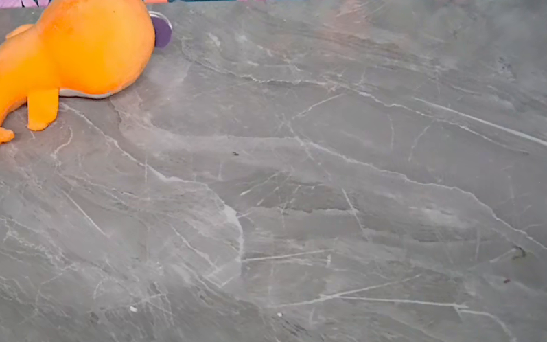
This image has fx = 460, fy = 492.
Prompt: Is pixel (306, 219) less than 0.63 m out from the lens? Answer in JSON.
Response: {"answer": true}

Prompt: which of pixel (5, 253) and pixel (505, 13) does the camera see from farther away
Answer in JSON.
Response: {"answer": "pixel (505, 13)"}

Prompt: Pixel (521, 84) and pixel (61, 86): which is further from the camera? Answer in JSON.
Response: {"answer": "pixel (521, 84)"}

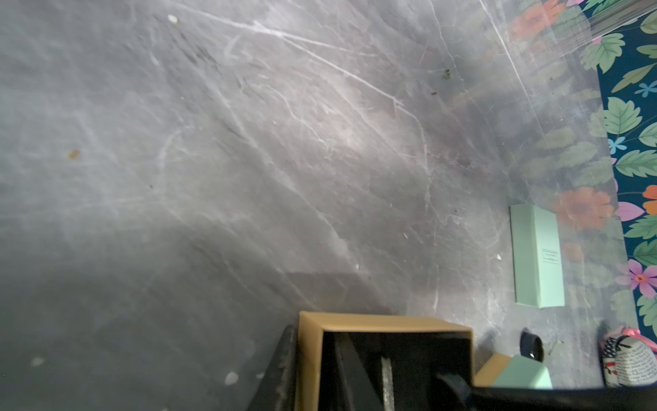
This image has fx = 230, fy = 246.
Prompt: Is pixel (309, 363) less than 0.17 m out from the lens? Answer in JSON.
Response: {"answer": true}

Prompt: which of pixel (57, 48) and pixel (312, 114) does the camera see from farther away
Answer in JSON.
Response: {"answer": "pixel (312, 114)"}

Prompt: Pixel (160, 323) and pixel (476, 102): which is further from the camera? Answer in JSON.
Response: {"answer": "pixel (476, 102)"}

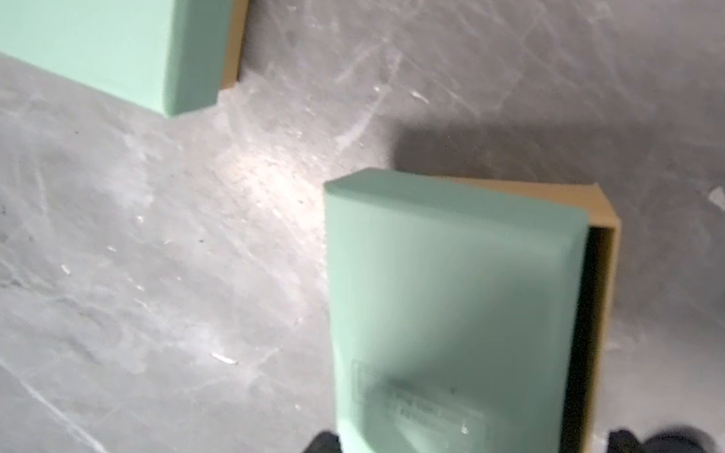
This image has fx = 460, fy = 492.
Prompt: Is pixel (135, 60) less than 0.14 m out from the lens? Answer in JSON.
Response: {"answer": true}

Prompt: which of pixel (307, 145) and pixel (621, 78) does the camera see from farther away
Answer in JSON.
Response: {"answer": "pixel (307, 145)"}

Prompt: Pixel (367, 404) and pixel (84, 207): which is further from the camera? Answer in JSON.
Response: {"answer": "pixel (84, 207)"}

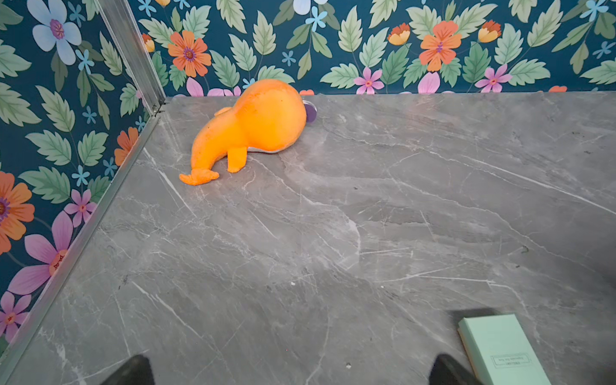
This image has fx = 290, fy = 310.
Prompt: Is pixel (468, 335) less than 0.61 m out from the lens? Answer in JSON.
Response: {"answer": true}

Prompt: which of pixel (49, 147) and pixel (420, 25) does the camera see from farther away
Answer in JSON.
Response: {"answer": "pixel (420, 25)"}

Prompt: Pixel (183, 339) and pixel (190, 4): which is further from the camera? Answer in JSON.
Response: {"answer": "pixel (190, 4)"}

